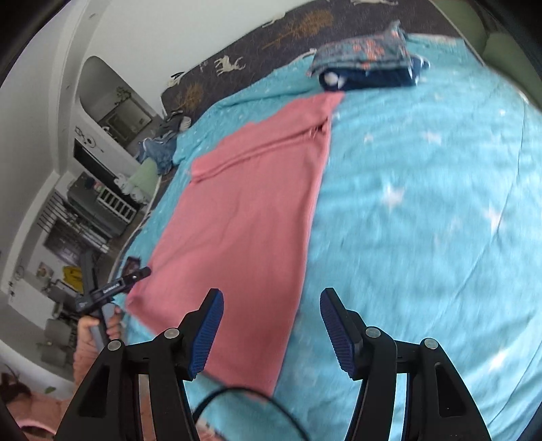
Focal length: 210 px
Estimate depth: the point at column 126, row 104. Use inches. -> 95.3 in
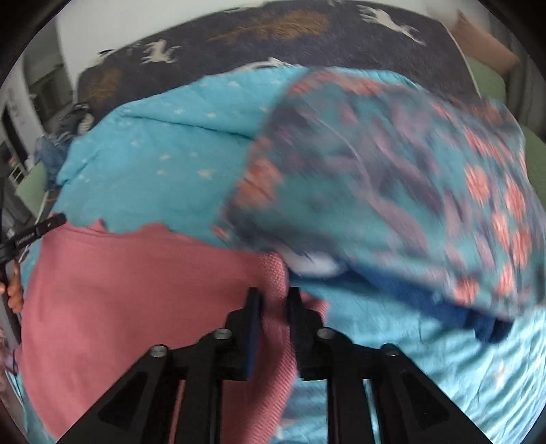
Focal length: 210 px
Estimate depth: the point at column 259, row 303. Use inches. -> 3.9 in
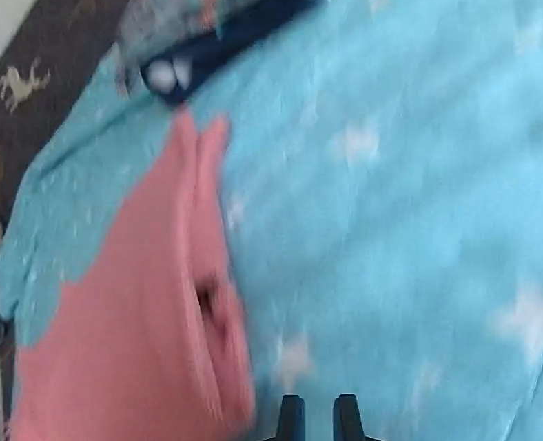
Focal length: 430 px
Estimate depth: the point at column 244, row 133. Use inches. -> 11.5 in
